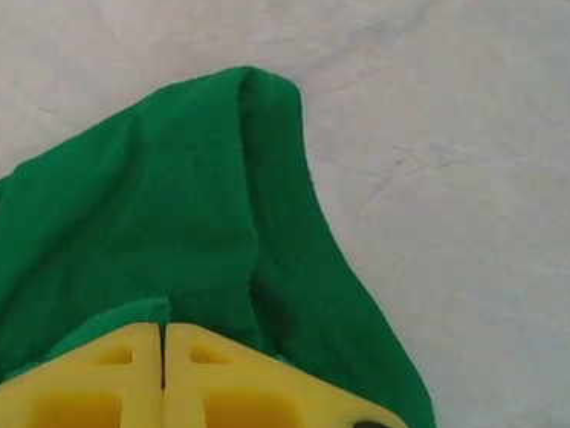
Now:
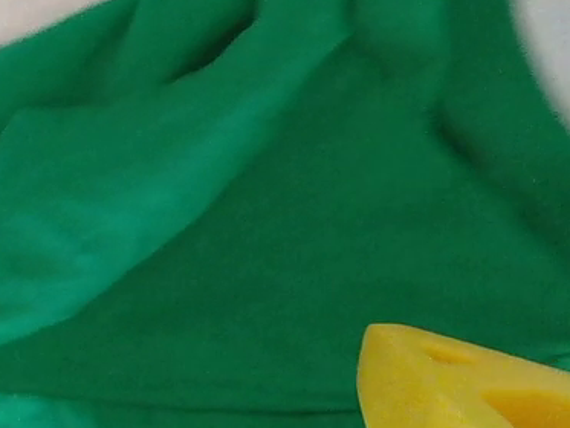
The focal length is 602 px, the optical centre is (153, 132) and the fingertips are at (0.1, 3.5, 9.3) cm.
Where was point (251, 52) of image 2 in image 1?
[98, 241]
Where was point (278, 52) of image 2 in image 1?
[121, 241]
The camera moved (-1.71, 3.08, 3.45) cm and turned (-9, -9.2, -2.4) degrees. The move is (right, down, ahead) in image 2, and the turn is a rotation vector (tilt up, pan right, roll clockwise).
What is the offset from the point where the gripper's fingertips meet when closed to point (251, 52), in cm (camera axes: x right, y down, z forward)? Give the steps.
Match in image 1: (98, 241)
Lens distortion: small
With the camera's turn undone = (98, 241) rotated by (9, 9.2, 2.4) degrees = (193, 145)
Parallax in y = 145 - 52 = 93 px
Pixels from centre = 145 - 132 = 13 px
Depth = (focal length × move down - pixels from centre × move ahead) / parallax = (602 × 3.08 - 13 × 3.45) / 93 = (1854.16 - 44.85) / 93 = 1809.31 / 93 = 19.5 cm
Right of the camera = (x - centre x) × depth / focal length = (251 - 153) × 19.5 / 602 = 3.2 cm
Down from the camera = (y - centre y) × depth / focal length = (52 - 132) × 19.5 / 602 = -2.6 cm
From the fingertips = (right, down, depth) - fingertips = (3.2, -2.6, 19.5) - (0.1, 3.5, 9.3) = (3.1, -6.1, 10.2) cm
Between the fingers? no
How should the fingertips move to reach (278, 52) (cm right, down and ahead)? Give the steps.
Match in image 1: (121, 241)
Lens distortion: small
With the camera's turn undone = (121, 241) rotated by (9, 9.2, 2.4) degrees = (215, 146)
Parallax in y = 146 - 52 = 94 px
Pixels from centre = 146 - 132 = 14 px
Depth = (focal length × move down - pixels from centre × move ahead) / parallax = (602 × 3.08 - 14 × 3.45) / 94 = (1854.16 - 48.3) / 94 = 1805.86 / 94 = 19.2 cm
Right of the camera = (x - centre x) × depth / focal length = (278 - 153) × 19.2 / 602 = 4.0 cm
Down from the camera = (y - centre y) × depth / focal length = (52 - 132) × 19.2 / 602 = -2.6 cm
From the fingertips = (right, down, depth) - fingertips = (4.0, -2.6, 19.2) - (0.1, 3.5, 9.3) = (3.9, -6.1, 9.9) cm
Between the fingers? no
